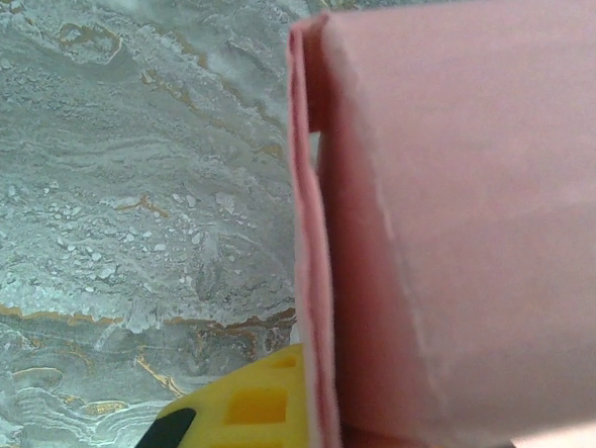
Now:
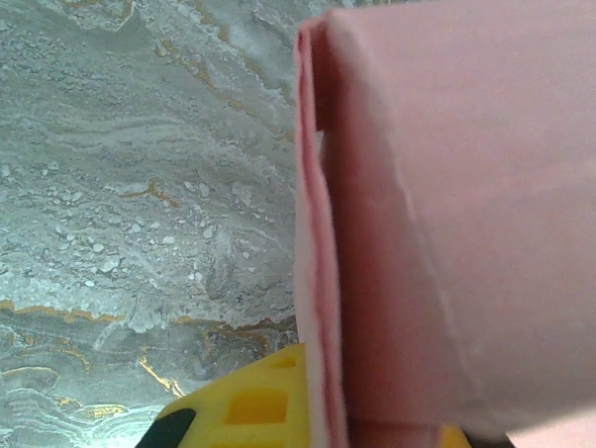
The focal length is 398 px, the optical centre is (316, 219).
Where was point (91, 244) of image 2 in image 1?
[90, 253]
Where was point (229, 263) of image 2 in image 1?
[217, 266]
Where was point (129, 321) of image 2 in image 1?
[127, 322]
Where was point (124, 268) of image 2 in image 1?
[120, 274]
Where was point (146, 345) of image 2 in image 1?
[143, 344]
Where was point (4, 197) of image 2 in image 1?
[11, 214]
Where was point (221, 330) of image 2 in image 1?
[212, 328]
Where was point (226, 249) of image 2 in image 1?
[213, 253]
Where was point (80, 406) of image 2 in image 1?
[84, 403]
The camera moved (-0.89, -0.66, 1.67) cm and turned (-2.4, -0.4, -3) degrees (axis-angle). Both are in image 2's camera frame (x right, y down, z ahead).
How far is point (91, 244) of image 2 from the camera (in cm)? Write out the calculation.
In image 1: (90, 253)
Lens distortion: small
Corrected for the turn = (90, 253) rotated by (2.4, 0.4, 3) degrees = (93, 224)
Disparity in y = 224 - 244 = -20 px
Pixels from centre = 224 - 219 = 5 px
Depth = (focal length × move down - pixels from centre × move ahead) / disparity = (398 × (-0.66) - 5 × 1.67) / (-20) = (-262.68 - 8.35) / (-20) = -271.03 / (-20) = 13.6 cm
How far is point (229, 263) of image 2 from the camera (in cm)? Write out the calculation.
In image 1: (217, 266)
Lens distortion: small
Corrected for the turn = (217, 266) rotated by (2.4, 0.4, 3) degrees = (218, 244)
Disparity in y = 244 - 263 = -19 px
Pixels from centre = 244 - 219 = 25 px
Depth = (focal length × move down - pixels from centre × move ahead) / disparity = (398 × (-0.66) - 25 × 1.67) / (-19) = (-262.68 - 41.75) / (-19) = -304.43 / (-19) = 16.0 cm
